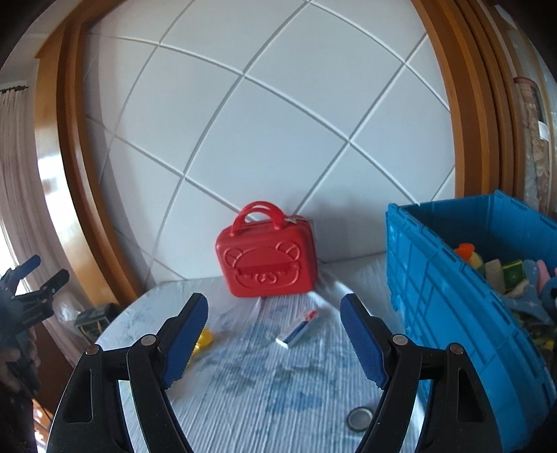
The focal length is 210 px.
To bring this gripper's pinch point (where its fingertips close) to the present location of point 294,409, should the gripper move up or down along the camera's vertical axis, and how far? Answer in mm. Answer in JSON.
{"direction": "down", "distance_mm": 314}

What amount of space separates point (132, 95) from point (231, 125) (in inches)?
18.67

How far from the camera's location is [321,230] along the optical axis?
775mm

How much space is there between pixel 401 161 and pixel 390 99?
23.0cm

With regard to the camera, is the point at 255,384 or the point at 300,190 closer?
the point at 255,384

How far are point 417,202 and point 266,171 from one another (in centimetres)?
59.1

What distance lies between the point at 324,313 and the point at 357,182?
0.447 metres

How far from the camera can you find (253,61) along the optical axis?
0.537 meters

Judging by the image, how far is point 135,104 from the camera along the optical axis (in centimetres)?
59.7

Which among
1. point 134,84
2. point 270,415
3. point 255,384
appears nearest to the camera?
point 270,415

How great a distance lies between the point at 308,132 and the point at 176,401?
2.828ft

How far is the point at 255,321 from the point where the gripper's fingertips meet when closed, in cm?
52.9

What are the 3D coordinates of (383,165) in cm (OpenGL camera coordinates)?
(38.3, 25.6, -65.6)

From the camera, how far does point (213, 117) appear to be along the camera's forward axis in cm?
62.9

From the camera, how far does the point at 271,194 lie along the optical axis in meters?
0.735

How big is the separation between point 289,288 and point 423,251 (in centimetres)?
44.3

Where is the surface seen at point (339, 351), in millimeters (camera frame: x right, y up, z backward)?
(158, -272, -448)

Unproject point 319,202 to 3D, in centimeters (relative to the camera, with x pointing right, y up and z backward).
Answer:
(15.7, 12.3, -73.3)

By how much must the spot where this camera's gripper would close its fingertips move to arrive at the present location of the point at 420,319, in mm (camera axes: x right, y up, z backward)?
(243, -100, -151)

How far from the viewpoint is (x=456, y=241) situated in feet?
1.332

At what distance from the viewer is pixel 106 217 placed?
2.440 ft

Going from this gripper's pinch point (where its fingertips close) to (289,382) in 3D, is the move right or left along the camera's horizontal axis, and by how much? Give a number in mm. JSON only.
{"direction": "right", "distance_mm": 33}

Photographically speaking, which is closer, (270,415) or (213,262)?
(270,415)

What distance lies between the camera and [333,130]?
0.625 meters

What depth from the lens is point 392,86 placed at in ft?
1.727

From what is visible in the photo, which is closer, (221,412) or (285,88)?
(221,412)

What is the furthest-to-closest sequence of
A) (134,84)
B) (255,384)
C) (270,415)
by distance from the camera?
(134,84) → (255,384) → (270,415)
